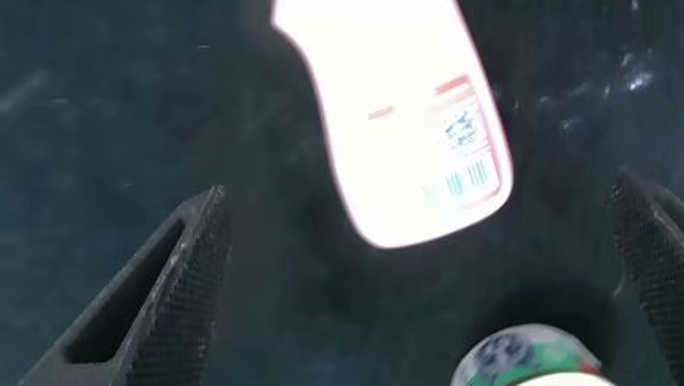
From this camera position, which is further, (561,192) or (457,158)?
(561,192)

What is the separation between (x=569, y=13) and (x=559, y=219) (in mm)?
75

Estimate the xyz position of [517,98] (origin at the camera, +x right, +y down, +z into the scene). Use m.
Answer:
(0.062, -0.033, 0.176)

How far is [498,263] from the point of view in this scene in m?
0.199

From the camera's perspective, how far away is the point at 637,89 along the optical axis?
0.176m

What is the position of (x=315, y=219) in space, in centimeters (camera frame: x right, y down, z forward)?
(-0.9, 1.0, 18.9)

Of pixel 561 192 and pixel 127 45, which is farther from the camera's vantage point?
pixel 561 192

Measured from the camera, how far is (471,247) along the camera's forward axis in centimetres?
19.6

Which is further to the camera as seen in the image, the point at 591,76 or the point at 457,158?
the point at 591,76

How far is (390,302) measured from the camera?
0.667 ft

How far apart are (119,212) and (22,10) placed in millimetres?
68

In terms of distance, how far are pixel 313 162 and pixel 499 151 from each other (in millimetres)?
64

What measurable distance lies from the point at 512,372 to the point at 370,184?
9.5cm

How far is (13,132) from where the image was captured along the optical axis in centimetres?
17.3

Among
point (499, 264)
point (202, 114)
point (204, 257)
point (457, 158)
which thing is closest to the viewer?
point (204, 257)

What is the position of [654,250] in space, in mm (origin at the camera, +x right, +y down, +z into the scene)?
(61, 11, 95)

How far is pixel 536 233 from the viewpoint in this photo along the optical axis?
195 millimetres

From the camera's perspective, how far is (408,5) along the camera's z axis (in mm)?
138

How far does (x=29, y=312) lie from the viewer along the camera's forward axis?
0.198 meters

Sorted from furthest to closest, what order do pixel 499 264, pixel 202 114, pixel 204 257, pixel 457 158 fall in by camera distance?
pixel 499 264 → pixel 202 114 → pixel 457 158 → pixel 204 257

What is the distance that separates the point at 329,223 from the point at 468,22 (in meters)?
0.084

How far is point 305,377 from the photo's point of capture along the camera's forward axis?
21.5 cm

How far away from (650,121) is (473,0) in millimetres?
81
